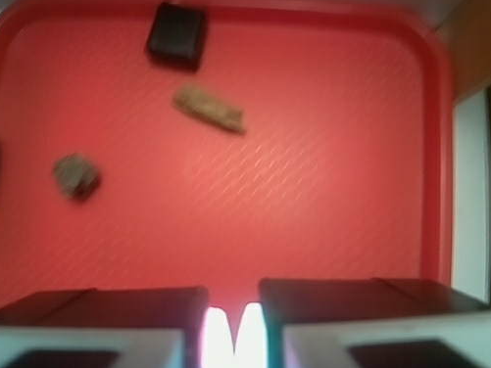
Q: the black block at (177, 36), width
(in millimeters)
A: Around 45 millimeters, I'd say.
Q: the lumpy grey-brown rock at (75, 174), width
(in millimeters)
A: Around 37 millimeters, I'd say.
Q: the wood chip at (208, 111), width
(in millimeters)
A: Around 23 millimeters, I'd say.
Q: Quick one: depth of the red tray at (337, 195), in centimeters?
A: It's about 26.1 centimeters away.
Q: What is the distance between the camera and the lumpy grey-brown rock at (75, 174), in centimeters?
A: 24.9 centimeters from the camera.
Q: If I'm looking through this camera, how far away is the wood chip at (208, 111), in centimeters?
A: The depth is 26.9 centimeters.
